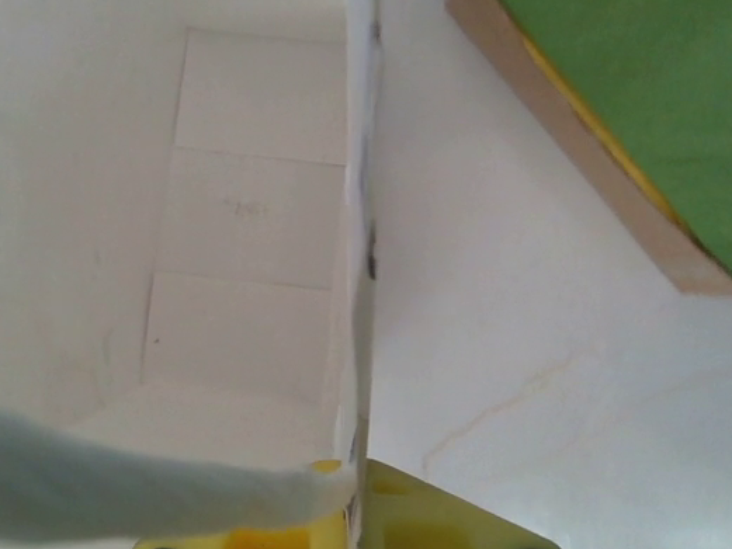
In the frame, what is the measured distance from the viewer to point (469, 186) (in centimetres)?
30.8

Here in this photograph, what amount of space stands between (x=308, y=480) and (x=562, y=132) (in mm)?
252

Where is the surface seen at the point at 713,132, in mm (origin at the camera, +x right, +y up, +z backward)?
(152, 62, -249)

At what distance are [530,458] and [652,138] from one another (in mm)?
178

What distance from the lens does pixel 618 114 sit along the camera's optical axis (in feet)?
0.821

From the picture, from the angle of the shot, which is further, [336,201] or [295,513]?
[336,201]

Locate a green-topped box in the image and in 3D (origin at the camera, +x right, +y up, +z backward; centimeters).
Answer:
(651, 82), at (12.6, 8.5, -25.0)

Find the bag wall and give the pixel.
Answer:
[360,236]

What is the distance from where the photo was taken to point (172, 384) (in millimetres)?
316

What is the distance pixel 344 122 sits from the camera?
12.25 inches

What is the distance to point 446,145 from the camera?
1.010 ft

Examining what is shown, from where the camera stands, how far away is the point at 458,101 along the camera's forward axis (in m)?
0.307

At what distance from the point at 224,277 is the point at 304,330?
2.17 inches

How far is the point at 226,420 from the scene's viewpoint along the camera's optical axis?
313 millimetres

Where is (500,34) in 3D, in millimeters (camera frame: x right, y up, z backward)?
(63, 113, -266)

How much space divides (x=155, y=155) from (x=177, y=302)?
3.38 inches

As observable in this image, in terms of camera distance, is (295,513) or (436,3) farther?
(436,3)

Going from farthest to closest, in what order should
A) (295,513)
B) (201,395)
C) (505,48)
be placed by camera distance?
(201,395)
(505,48)
(295,513)

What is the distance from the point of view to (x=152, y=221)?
12.39 inches
